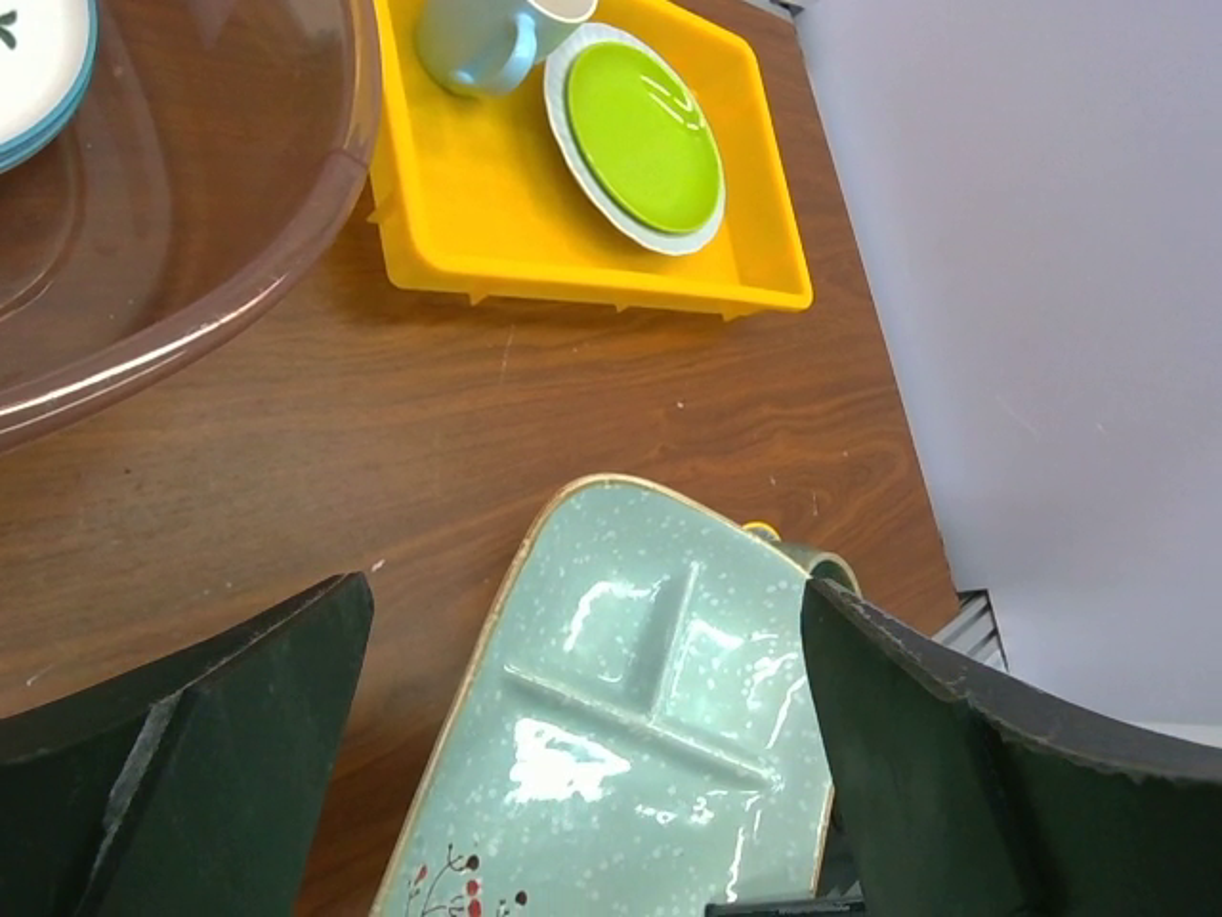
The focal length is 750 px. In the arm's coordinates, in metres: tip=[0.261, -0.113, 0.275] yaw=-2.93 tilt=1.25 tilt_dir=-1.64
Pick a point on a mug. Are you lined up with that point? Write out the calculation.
Mug: at (478, 46)
Going straight down, the gripper lands at: (233, 648)
Offset right in the image ~ 0.068 m
Offset up in the image ~ 0.348 m
Image right, in the arm's axes = (cos(yaw), sin(yaw)) = (cos(-2.93), sin(-2.93)) = (-0.978, -0.210)
Image up, in the arm's axes = (-sin(yaw), cos(yaw)) = (0.210, -0.978)
Move = offset right * image right + offset up * image up = 0.068 * (-0.978, -0.210) + 0.348 * (0.210, -0.978) = (0.007, -0.355) m
New position = tip + move = (0.261, -0.113) + (0.007, -0.355) = (0.268, -0.468) m
Distance to move = sqrt(0.007**2 + (-0.355)**2) = 0.355 m
Lined up (within 0.02 m)? 0.355 >= 0.02, so no
